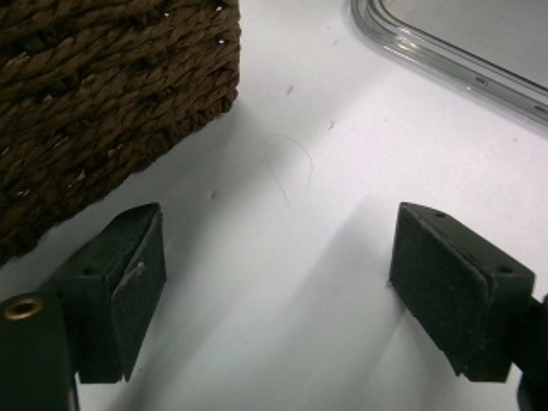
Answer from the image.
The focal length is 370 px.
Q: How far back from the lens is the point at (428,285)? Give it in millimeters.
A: 79 mm
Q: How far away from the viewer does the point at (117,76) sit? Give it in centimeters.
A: 9 cm
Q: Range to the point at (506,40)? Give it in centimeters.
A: 16 cm
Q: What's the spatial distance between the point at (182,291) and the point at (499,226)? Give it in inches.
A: 4 in
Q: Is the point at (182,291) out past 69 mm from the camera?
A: Yes
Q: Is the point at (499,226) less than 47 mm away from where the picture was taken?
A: No
